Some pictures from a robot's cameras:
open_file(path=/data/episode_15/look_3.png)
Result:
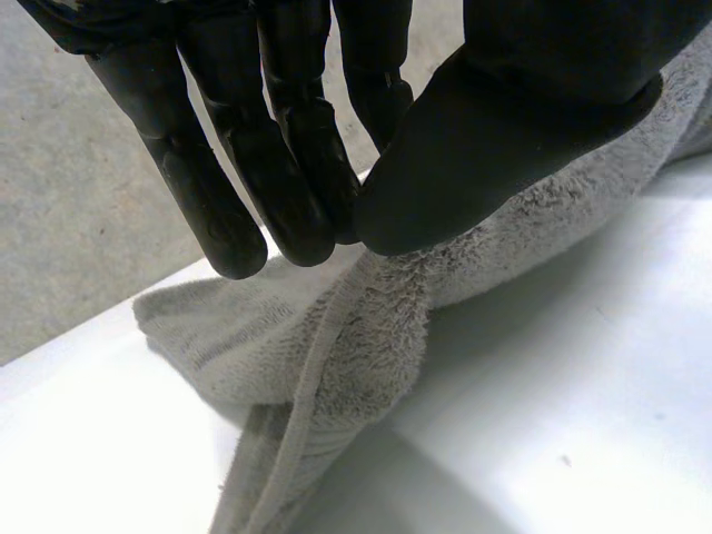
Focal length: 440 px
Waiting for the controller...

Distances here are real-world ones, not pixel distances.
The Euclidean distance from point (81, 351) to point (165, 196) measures 23.9 centimeters.
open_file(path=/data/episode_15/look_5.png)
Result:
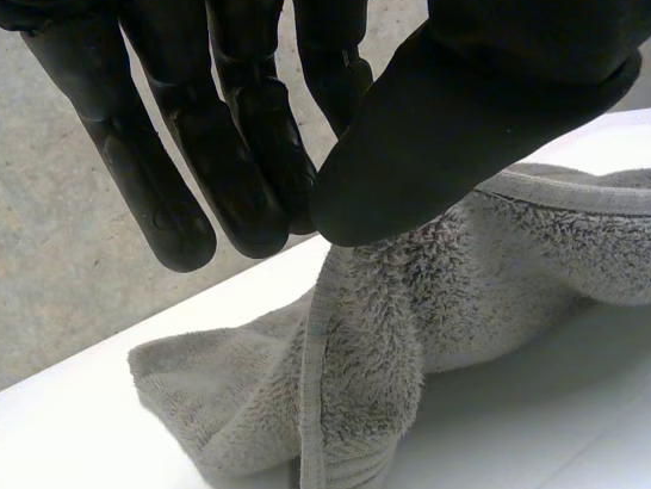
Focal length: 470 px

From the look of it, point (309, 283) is 56.8 centimeters from the camera.
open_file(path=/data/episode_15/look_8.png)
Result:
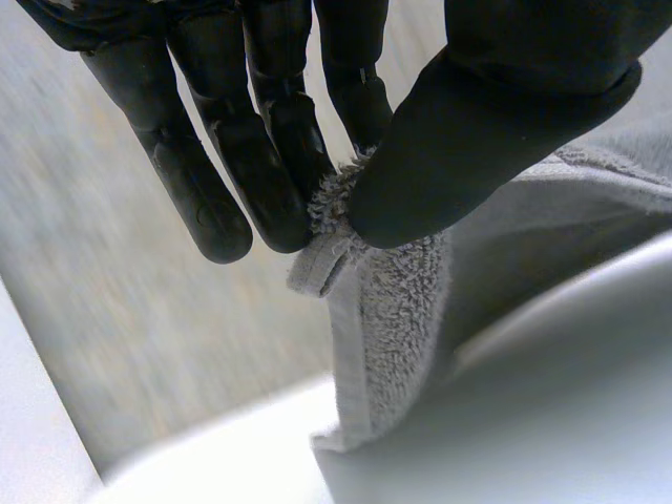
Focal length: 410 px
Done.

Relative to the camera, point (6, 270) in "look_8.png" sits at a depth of 49.6 centimeters.
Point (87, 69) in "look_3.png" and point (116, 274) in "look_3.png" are 27.2 centimeters apart.
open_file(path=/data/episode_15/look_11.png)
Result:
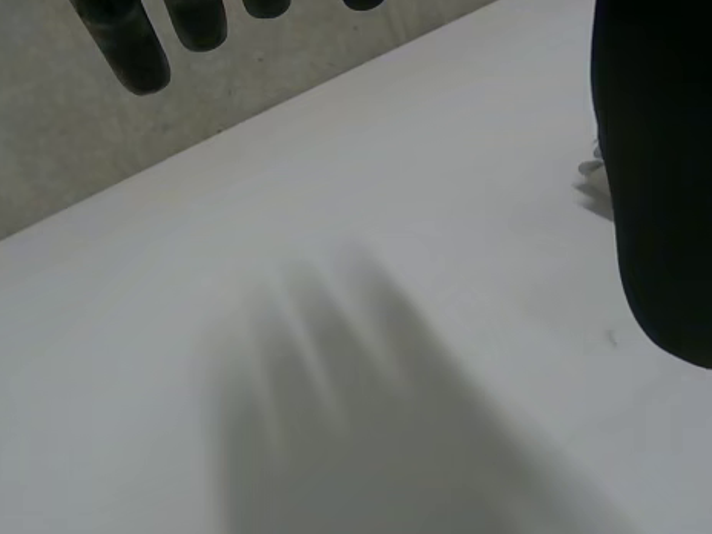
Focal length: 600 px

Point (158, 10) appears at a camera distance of 57.5 centimeters.
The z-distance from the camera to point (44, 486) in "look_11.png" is 29.9 centimeters.
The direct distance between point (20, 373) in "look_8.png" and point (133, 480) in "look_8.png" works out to 17.9 centimeters.
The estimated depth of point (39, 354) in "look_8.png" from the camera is 50.9 centimeters.
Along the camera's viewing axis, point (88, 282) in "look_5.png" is 61.0 centimeters out.
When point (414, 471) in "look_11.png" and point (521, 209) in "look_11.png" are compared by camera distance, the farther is point (521, 209) in "look_11.png".
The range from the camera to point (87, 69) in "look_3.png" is 55.8 centimeters.
